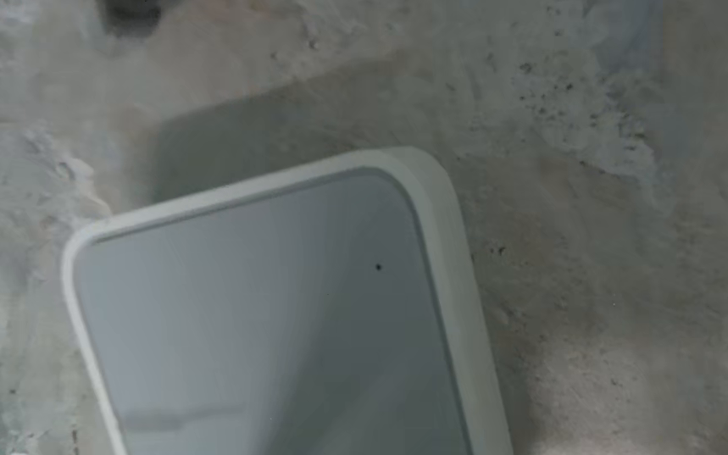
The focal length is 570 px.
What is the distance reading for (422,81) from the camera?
0.107m

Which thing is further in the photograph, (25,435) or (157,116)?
(25,435)

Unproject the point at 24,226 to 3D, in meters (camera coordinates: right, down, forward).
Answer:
(-0.073, 0.000, 0.141)

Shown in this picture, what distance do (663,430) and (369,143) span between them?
7.7 cm

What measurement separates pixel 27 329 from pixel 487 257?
108 mm

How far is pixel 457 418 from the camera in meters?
0.092

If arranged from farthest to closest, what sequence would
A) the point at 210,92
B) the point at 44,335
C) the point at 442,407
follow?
the point at 44,335
the point at 210,92
the point at 442,407

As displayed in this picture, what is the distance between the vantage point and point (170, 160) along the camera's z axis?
126 mm

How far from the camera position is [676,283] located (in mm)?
97

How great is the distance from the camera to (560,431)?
0.108 m

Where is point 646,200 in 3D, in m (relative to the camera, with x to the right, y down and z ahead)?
(0.051, -0.005, 0.097)

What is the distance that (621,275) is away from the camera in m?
0.100

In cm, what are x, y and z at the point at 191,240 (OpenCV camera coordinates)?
(-2.8, 0.2, 10.3)

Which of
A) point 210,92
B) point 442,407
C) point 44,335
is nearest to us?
point 442,407

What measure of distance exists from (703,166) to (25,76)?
136 millimetres

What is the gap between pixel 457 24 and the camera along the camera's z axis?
10.3cm

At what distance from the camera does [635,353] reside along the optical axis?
0.101 metres

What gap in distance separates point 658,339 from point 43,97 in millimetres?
133

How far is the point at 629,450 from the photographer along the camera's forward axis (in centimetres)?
10.4

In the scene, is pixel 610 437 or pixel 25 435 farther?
pixel 25 435

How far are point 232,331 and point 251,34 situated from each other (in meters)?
0.053

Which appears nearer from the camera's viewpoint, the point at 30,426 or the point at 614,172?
the point at 614,172

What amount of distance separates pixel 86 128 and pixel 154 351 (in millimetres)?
50
